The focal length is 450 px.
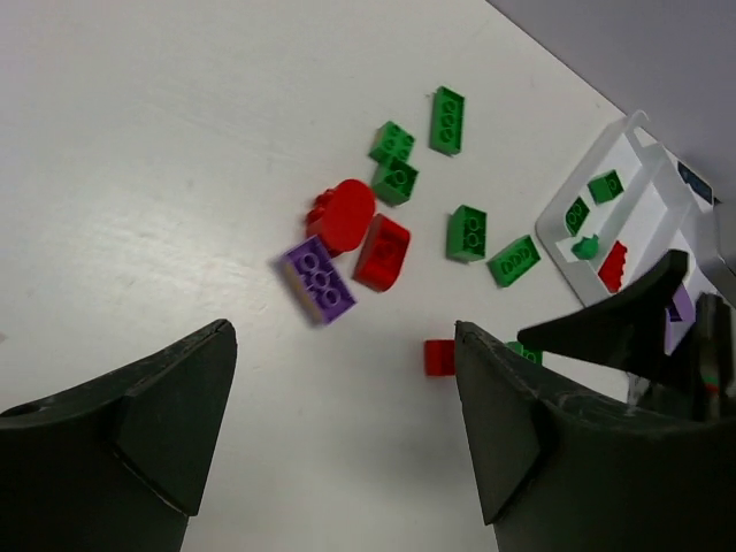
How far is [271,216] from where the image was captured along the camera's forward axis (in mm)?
358

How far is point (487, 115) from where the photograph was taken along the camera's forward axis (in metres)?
0.50

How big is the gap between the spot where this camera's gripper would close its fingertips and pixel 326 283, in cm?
20.2

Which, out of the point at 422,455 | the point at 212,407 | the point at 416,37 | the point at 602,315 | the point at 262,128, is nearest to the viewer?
the point at 212,407

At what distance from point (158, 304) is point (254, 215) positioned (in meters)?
0.10

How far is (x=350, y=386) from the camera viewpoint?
37.1 centimetres

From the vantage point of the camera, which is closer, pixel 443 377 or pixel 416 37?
pixel 443 377

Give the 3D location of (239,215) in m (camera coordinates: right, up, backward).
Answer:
(-0.091, 0.049, -0.345)

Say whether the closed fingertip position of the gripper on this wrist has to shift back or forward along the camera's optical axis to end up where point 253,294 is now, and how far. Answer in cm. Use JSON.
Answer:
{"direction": "forward", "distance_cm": 19.3}

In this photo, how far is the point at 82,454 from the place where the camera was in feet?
0.23

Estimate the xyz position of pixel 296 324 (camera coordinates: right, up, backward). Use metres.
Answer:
(-0.050, -0.035, -0.356)

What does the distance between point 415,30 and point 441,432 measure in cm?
40.0

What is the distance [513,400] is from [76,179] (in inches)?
12.26

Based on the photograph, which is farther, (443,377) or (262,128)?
(443,377)

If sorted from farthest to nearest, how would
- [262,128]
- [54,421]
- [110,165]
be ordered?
1. [262,128]
2. [110,165]
3. [54,421]

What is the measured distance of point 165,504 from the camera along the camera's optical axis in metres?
0.10

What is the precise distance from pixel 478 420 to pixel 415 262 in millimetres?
310

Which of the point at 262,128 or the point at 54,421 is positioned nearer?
the point at 54,421

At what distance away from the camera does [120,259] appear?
0.30 m

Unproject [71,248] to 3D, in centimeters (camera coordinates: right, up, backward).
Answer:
(-18.5, 2.0, -28.8)

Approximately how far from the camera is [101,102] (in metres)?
0.31

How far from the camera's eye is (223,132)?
0.35m

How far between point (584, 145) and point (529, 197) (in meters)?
0.14

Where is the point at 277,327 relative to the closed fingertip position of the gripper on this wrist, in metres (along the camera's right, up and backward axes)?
(-0.058, -0.019, -0.199)

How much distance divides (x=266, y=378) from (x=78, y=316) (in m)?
0.13

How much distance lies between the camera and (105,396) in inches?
3.29

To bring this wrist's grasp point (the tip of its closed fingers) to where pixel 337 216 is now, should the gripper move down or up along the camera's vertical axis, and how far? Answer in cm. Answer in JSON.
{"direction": "up", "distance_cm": 6.6}
